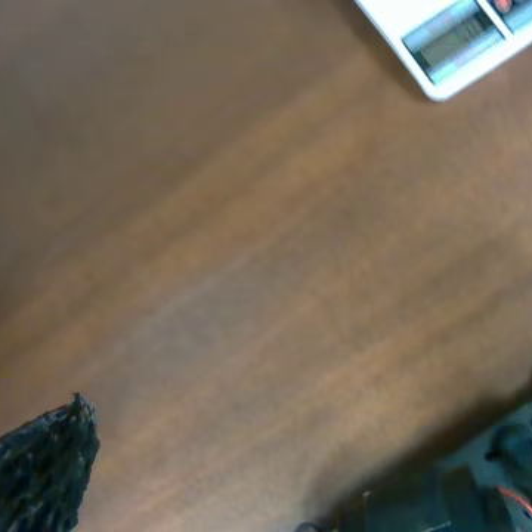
The scale at column 452, row 37 is at a depth of 0.39 m.
To line the gripper up with the scale at column 452, row 37, it needs to move 0.10 m right.
Measured in the wrist cam image, the scale at column 452, row 37's vertical distance from the end effector's aim line is 0.07 m up.
